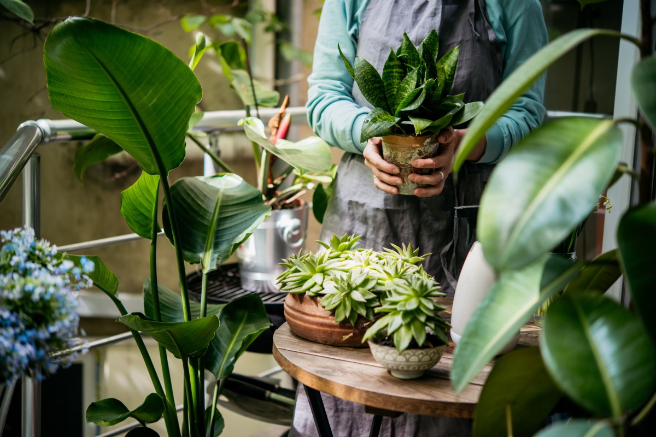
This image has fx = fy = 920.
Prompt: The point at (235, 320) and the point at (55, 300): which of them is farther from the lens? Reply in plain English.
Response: The point at (235, 320) is farther.

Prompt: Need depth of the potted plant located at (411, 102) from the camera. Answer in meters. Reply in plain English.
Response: Depth: 1.74 metres.

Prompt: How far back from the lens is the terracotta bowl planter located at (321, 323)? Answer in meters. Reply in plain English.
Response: It's roughly 1.67 metres from the lens.

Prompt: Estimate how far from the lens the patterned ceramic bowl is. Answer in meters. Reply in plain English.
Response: Roughly 1.52 metres.

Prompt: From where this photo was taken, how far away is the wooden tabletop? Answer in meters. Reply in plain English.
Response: Maybe 1.54 metres.

